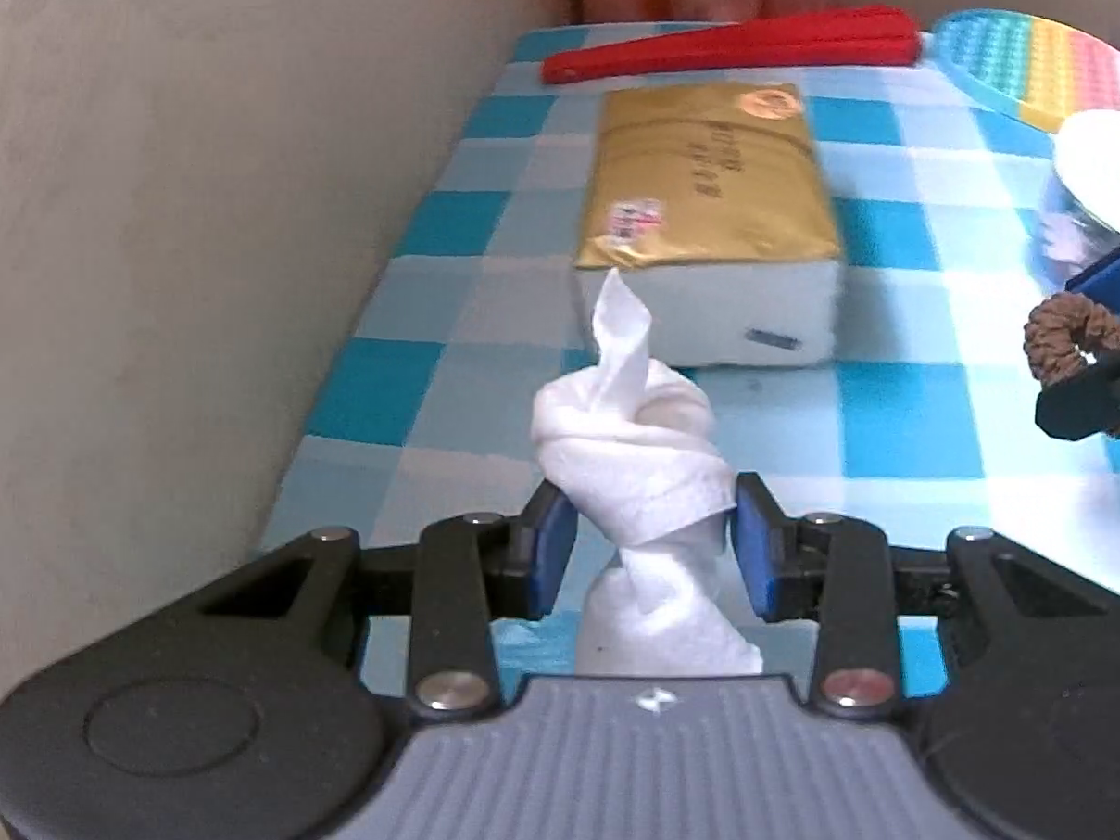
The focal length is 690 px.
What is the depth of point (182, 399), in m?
0.198
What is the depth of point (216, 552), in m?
0.211
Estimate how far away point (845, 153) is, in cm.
38.4
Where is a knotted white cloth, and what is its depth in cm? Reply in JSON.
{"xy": [630, 441], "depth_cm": 13.8}
